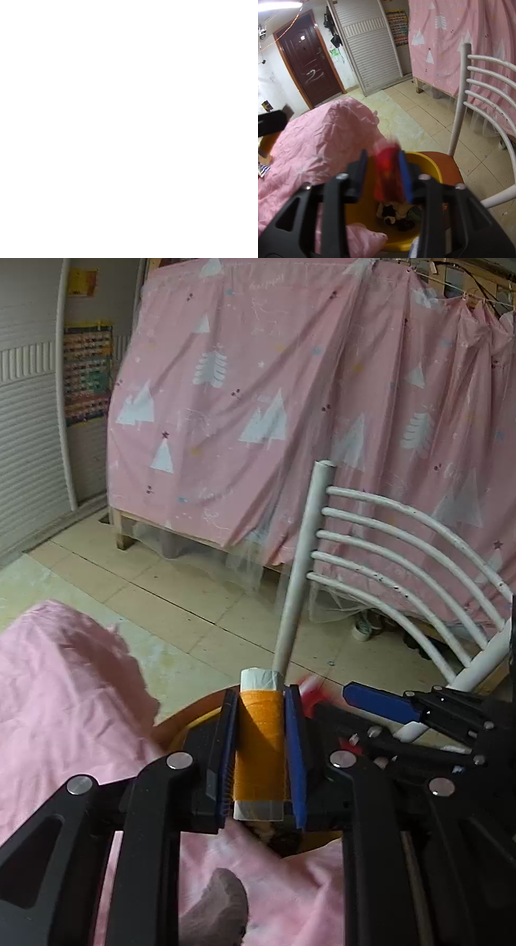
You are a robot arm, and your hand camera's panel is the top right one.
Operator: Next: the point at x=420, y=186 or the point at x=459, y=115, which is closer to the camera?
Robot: point at x=420, y=186
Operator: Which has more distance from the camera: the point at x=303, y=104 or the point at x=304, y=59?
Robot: point at x=303, y=104
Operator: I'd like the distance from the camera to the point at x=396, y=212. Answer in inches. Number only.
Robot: 12.9
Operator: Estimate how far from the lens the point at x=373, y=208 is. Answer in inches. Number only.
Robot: 13.4
